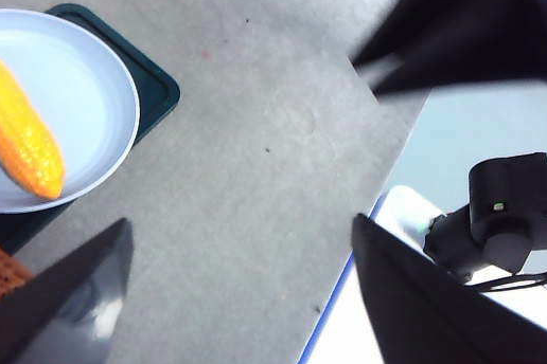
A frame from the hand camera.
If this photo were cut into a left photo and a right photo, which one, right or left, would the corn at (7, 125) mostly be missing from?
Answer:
right
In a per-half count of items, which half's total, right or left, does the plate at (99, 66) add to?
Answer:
left
